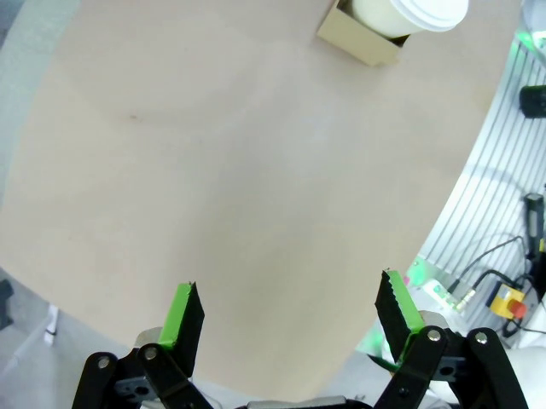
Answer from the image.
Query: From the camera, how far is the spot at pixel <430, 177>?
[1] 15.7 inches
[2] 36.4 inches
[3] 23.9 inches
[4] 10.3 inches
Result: 1
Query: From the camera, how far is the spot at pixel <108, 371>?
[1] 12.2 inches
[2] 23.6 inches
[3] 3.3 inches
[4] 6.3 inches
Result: 3
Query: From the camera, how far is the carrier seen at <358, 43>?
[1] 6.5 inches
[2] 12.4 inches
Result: 2
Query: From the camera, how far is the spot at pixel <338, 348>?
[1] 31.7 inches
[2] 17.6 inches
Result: 2
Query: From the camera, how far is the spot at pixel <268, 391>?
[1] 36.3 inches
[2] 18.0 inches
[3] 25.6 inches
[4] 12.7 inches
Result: 2
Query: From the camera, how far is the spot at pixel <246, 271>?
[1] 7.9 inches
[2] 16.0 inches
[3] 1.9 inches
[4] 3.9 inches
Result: 2
